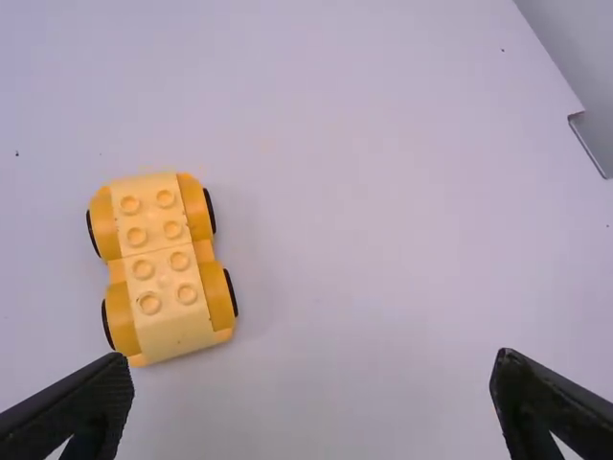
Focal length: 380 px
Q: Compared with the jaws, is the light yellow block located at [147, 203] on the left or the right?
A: left
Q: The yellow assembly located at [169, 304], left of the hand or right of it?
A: left
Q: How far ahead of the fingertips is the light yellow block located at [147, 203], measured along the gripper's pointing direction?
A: approximately 9.7 cm
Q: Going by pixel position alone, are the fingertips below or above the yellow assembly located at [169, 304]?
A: below
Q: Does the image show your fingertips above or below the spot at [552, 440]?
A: above
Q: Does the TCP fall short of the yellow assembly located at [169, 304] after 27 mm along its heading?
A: yep
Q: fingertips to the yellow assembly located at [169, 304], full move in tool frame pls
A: left 6.3 cm, down 2.8 cm, forward 6.6 cm
